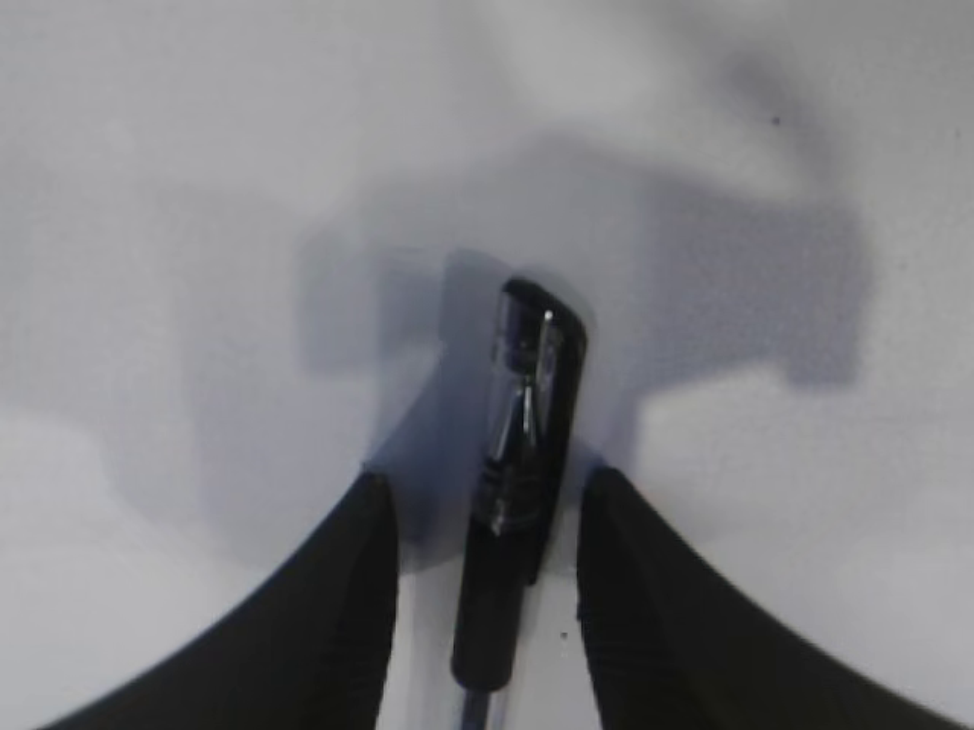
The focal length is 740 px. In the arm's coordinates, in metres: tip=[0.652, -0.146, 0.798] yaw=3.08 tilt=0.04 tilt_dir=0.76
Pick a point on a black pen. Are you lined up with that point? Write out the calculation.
Black pen: pixel (525, 412)
Spot straight below the gripper: (483, 494)
Gap right in the image: about 0.006 m
Gap up in the image: about 0.019 m
Image right, in the arm's axes = (cos(yaw), sin(yaw)) = (cos(3.08), sin(3.08)) = (-0.998, 0.062)
Image up, in the arm's axes = (-sin(yaw), cos(yaw)) = (-0.062, -0.998)
Move = gap right * image right + gap up * image up = 0.006 * (-0.998, 0.062) + 0.019 * (-0.062, -0.998) = (-0.007, -0.019) m
Goal = tip + move = (0.652, -0.146) + (-0.007, -0.019) = (0.645, -0.165) m
Length of the move = sqrt((-0.007)^2 + (-0.019)^2) = 0.02025 m
Lined up (within 0.02 m)? 0.02025 >= 0.02, so no
